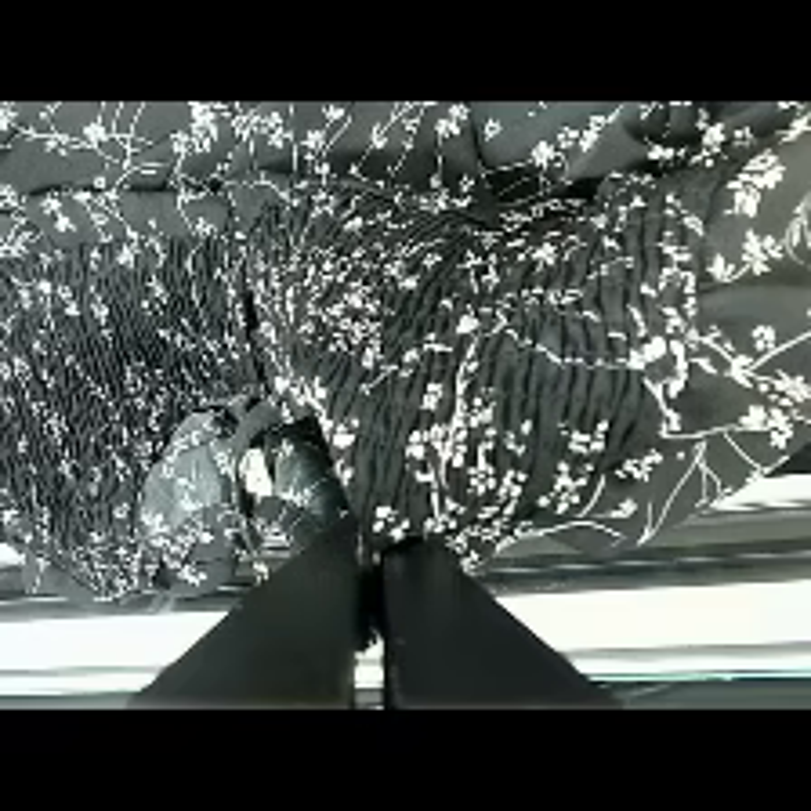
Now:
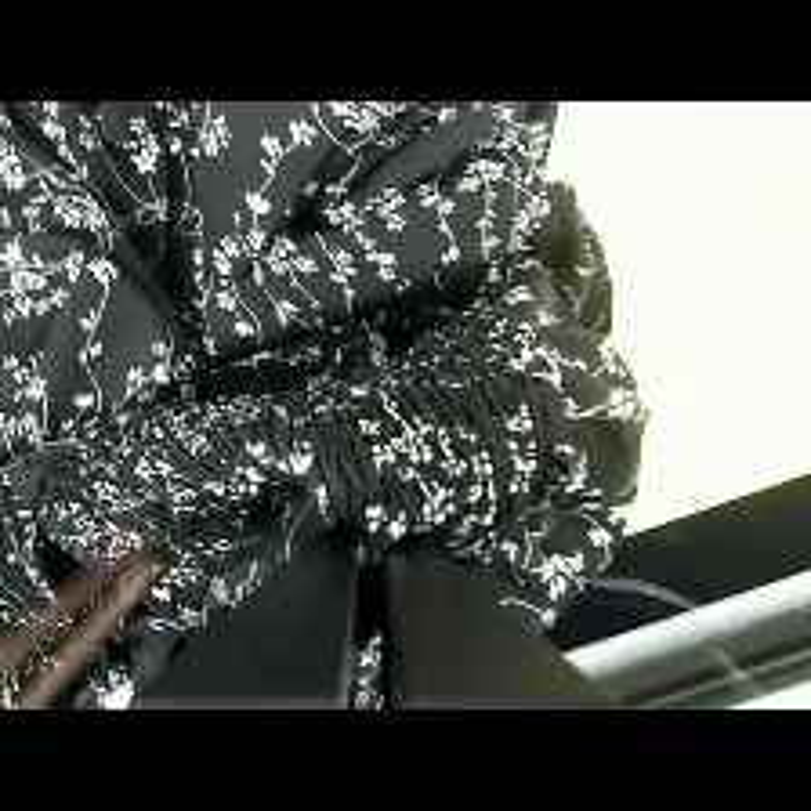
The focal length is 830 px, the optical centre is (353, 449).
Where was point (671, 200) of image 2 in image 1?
out of view
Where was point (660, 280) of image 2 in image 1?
out of view
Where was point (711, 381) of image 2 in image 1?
out of view
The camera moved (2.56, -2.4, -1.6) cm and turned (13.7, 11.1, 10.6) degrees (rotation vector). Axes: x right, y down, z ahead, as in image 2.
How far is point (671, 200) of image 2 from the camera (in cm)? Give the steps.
In image 1: out of view, so can't triangulate
Estimated depth: about 32.2 cm
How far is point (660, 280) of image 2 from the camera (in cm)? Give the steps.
In image 1: out of view, so can't triangulate
Estimated depth: about 32.5 cm
